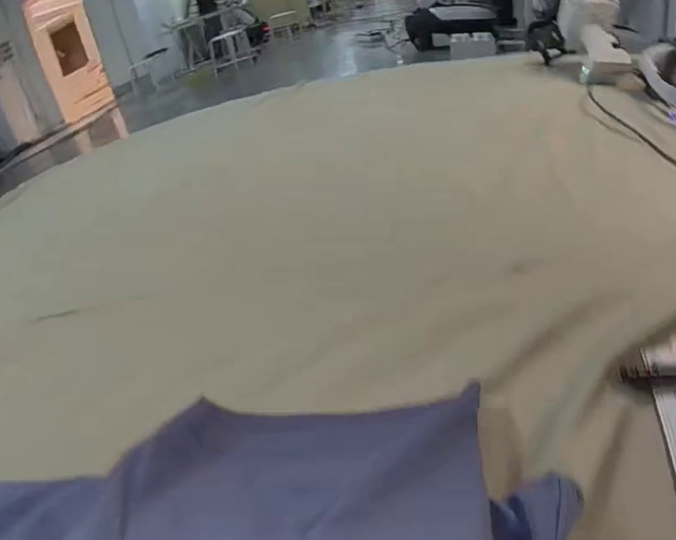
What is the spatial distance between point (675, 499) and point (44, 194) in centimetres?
118.3

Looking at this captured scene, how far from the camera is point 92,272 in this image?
50.4cm

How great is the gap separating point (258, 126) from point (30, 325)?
488 millimetres

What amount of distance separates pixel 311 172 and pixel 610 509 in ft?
1.539

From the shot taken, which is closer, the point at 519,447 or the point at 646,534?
the point at 646,534

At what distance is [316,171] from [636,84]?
560mm

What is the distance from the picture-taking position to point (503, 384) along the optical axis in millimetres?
240

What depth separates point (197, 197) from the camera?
589mm

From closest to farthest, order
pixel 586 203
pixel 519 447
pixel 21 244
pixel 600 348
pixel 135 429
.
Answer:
pixel 519 447 → pixel 600 348 → pixel 135 429 → pixel 586 203 → pixel 21 244

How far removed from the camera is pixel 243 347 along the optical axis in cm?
32.2

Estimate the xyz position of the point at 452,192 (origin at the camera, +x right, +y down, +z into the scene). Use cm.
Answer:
(10.3, -7.5, 43.8)

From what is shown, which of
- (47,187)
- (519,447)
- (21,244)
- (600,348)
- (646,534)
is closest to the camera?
(646,534)

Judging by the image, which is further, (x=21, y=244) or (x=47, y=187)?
(x=47, y=187)

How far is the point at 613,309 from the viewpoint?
10.55 inches

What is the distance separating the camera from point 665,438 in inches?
7.29

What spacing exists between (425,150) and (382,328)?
0.302 m

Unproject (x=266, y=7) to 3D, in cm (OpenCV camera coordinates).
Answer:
(-108.5, -366.3, 615.0)

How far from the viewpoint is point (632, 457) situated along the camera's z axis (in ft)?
0.600

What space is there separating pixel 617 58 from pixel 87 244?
0.842 m

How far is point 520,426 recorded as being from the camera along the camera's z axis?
0.216 meters

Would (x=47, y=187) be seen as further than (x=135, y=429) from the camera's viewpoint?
Yes

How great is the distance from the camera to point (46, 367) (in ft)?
1.247

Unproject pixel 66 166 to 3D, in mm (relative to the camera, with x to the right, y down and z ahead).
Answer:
(-699, -304, 1137)
